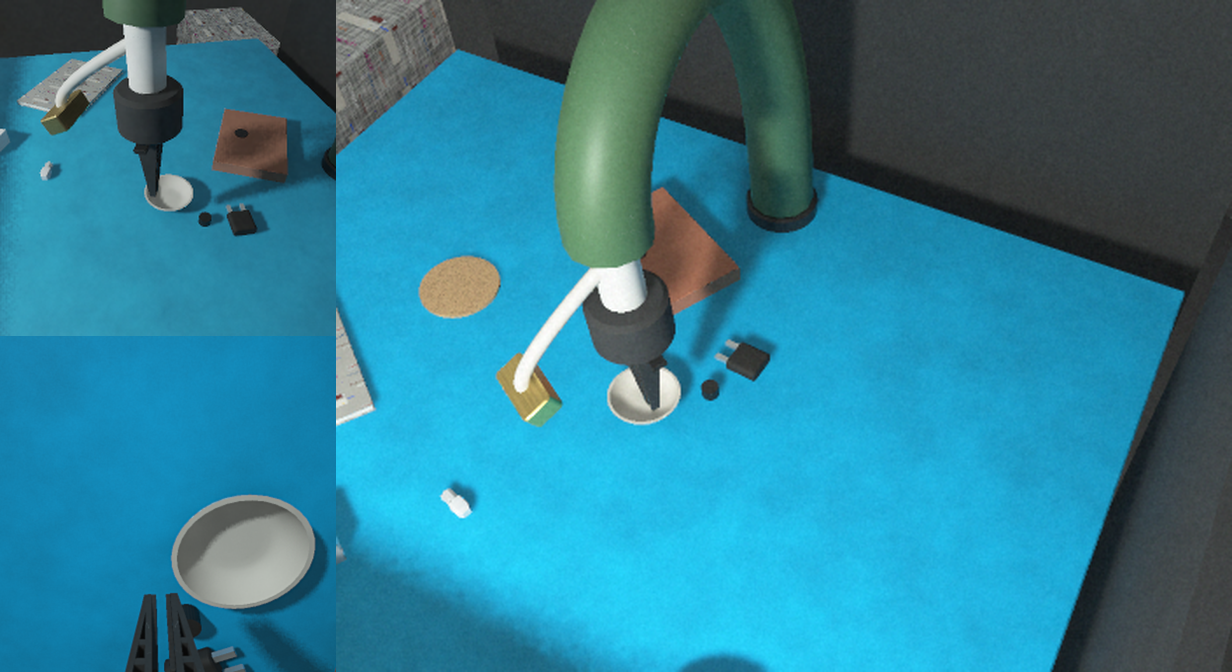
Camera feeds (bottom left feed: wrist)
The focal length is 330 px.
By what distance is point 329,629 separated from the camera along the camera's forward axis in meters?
0.246

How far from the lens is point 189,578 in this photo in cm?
19.7

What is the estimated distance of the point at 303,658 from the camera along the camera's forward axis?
26.2 cm

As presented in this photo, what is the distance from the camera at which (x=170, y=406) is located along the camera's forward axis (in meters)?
0.162

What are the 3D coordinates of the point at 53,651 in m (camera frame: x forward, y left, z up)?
(0.250, 0.087, -0.112)

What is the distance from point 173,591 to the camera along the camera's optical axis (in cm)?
22.3

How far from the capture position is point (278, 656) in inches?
10.24

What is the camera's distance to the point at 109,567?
0.211 m

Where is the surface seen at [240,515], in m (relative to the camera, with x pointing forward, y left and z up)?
(0.190, -0.041, -0.006)

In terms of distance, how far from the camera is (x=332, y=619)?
24.1 cm

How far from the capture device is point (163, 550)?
20.6cm
